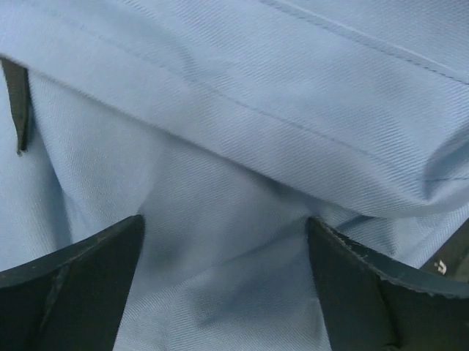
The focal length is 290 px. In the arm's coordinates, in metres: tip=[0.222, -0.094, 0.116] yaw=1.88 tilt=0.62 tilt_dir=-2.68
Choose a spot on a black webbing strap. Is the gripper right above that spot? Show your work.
Black webbing strap: pixel (15, 73)
Where the gripper would land: (223, 224)
Error right in the image: about -0.097 m
Error up in the image: about 0.074 m
Image right, in the arm's axes = (cos(yaw), sin(yaw)) = (cos(1.88), sin(1.88)) = (-0.304, 0.953)
Image up, in the arm's axes = (-sin(yaw), cos(yaw)) = (-0.953, -0.304)
Move = error right * image right + error up * image up = -0.097 * (-0.304, 0.953) + 0.074 * (-0.953, -0.304) = (-0.041, -0.115) m
Goal = tip + move = (0.222, -0.094) + (-0.041, -0.115) = (0.181, -0.209) m
Distance to move = sqrt((-0.041)^2 + (-0.115)^2) = 0.122 m
Lined up (within 0.02 m)? 0.122 >= 0.02, so no
